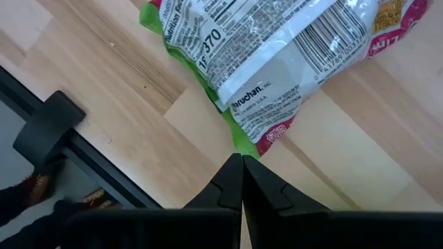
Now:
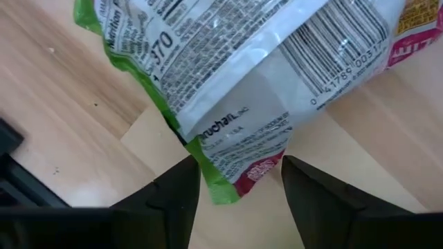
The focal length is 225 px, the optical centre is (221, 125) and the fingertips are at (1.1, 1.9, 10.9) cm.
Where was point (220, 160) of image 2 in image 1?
[247, 123]
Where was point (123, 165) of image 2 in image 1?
[165, 136]
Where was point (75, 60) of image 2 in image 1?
[129, 52]
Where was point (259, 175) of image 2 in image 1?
[275, 137]
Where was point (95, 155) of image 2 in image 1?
[143, 128]
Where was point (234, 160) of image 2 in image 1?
[258, 124]
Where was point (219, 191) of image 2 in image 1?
[244, 151]
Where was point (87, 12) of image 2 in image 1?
[148, 15]
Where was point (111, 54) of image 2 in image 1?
[167, 46]
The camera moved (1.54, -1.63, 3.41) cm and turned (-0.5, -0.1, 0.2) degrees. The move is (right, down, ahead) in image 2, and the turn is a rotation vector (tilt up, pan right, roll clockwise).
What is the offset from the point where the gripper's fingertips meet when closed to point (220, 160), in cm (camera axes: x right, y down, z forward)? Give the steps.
Match in image 1: (247, 123)
Lens distortion: small
With the camera's turn undone = (247, 123) rotated by (0.5, 0.1, -0.2) degrees = (247, 121)
Disparity in y = 121 - 160 = -39 px
Pixels from centre = 121 - 125 = -4 px
Depth = (focal length * move down - pixels from centre * move ahead) / disparity = (225 * (-1.63) - (-4) * 3.41) / (-39) = (-366.75 - (-13.64)) / (-39) = -353.11 / (-39) = 9.1 cm
Right of the camera = (x - centre x) * depth / focal length = (220 - 221) * 9.1 / 225 = 0.0 cm
Down from the camera = (y - centre y) * depth / focal length = (160 - 125) * 9.1 / 225 = 1.4 cm
From the fingertips = (right, down, depth) - fingertips = (0.0, 1.4, 9.1) - (1.1, 1.9, 10.9) = (-1.1, -0.5, -1.8) cm
Between the fingers? maybe
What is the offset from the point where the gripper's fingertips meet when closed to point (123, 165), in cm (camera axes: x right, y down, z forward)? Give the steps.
Match in image 1: (165, 136)
Lens distortion: small
With the camera's turn undone = (165, 136) rotated by (0.5, 0.1, -0.2) degrees = (165, 134)
Disparity in x = 165 - 123 = 42 px
Pixels from centre = 165 - 221 = -56 px
Depth = (focal length * move right - pixels from centre * move ahead) / disparity = (225 * 1.54 - (-56) * 3.41) / 42 = (346.5 - (-190.96)) / 42 = 537.46 / 42 = 12.8 cm
Right of the camera = (x - centre x) * depth / focal length = (123 - 221) * 12.8 / 225 = -5.6 cm
Down from the camera = (y - centre y) * depth / focal length = (165 - 125) * 12.8 / 225 = 2.3 cm
From the fingertips = (right, down, depth) - fingertips = (-5.6, 2.3, 12.8) - (1.1, 1.9, 10.9) = (-6.7, 0.4, 1.9) cm
Between the fingers? no
